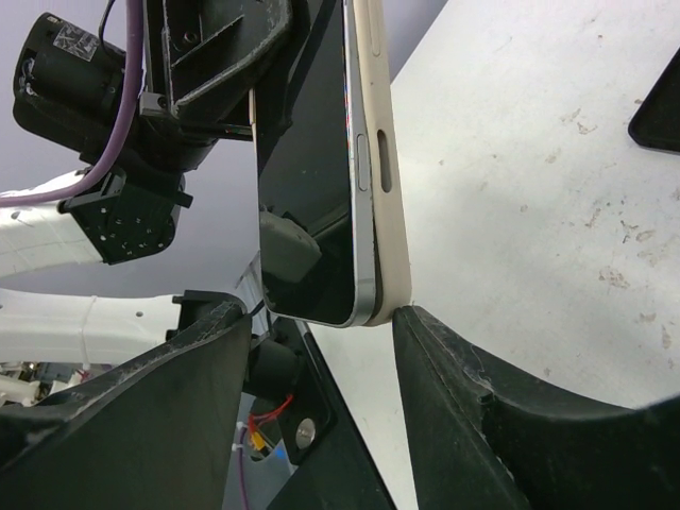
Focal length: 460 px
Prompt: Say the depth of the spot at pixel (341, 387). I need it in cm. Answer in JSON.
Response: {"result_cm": 46.2}

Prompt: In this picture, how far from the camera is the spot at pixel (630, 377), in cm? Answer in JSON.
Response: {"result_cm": 26.6}

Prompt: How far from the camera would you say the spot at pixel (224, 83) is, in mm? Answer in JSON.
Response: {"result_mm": 189}

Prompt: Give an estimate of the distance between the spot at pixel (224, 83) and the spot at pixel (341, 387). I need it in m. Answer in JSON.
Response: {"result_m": 0.344}

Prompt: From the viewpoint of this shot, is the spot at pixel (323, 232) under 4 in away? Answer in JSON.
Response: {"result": false}

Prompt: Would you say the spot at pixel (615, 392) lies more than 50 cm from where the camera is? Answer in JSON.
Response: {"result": false}

